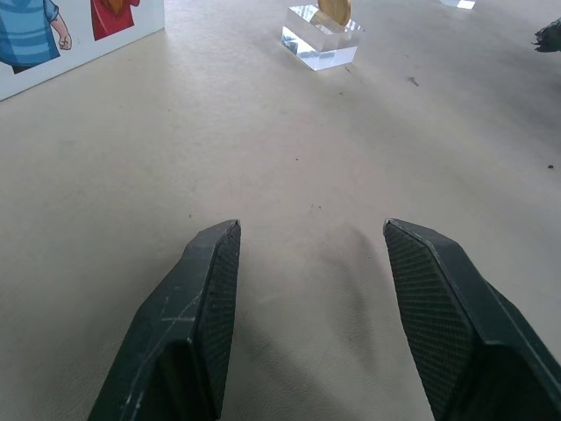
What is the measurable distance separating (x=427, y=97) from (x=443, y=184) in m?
0.069

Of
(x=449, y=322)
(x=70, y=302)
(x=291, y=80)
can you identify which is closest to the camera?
(x=449, y=322)

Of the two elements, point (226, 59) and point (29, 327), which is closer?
point (29, 327)

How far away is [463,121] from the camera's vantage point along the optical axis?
17.9 cm

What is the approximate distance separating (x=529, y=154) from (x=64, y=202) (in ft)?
0.668

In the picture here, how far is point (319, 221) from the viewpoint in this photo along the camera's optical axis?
0.123 m

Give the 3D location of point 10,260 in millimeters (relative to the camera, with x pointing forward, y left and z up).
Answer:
(90, 72, -13)

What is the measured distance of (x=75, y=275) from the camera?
3.56 inches

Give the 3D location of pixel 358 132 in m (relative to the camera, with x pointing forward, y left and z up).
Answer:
(0.155, -0.035, 0.035)

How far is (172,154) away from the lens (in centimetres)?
12.4

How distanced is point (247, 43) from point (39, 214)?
0.138 m

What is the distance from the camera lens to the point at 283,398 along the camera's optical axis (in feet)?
0.270

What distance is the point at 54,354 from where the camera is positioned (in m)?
0.078

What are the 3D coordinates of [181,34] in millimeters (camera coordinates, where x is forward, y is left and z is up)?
(180, 53, 93)

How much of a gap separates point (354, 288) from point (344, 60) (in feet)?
0.461

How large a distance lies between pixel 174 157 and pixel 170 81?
50 mm

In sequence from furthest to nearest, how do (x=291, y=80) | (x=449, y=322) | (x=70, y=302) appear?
(x=291, y=80) > (x=70, y=302) > (x=449, y=322)

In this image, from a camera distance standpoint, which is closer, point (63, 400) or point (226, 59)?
point (63, 400)

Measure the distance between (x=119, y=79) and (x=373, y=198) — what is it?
11.8cm

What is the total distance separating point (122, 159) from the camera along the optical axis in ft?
0.389

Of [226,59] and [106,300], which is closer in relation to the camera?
[106,300]

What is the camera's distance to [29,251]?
0.092 m

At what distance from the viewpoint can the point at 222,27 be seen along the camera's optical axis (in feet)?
0.631
